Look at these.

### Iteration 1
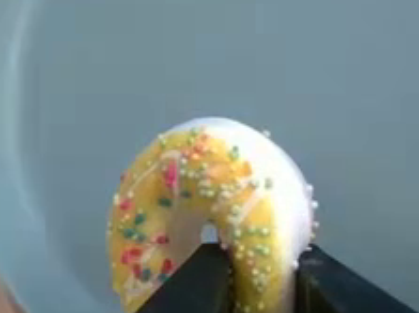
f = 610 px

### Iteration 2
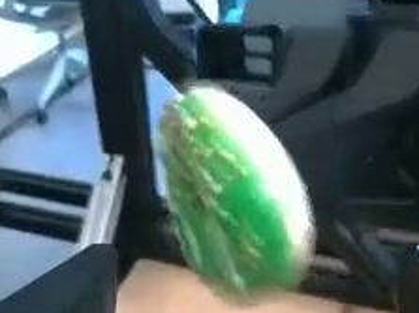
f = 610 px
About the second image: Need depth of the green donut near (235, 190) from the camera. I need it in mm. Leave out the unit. 120

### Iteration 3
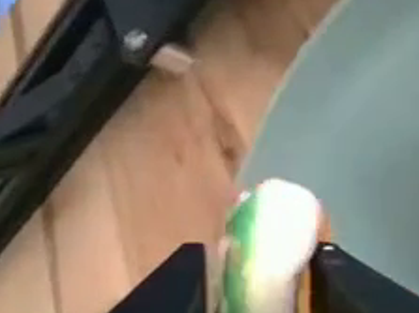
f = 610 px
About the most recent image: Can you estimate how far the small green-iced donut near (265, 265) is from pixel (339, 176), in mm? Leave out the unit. 90

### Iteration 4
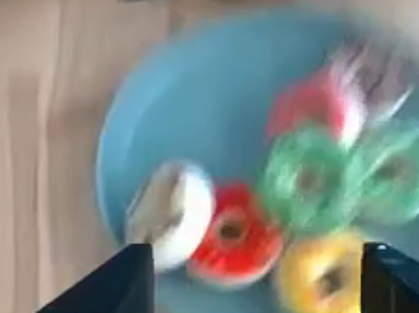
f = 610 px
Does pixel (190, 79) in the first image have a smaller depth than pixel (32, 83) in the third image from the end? Yes.
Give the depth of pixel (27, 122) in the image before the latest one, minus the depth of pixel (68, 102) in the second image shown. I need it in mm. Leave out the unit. -2676
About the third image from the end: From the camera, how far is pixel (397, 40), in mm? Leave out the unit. 170
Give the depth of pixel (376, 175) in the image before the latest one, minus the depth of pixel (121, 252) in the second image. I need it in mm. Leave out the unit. -388
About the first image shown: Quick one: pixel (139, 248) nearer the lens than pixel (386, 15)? Yes.
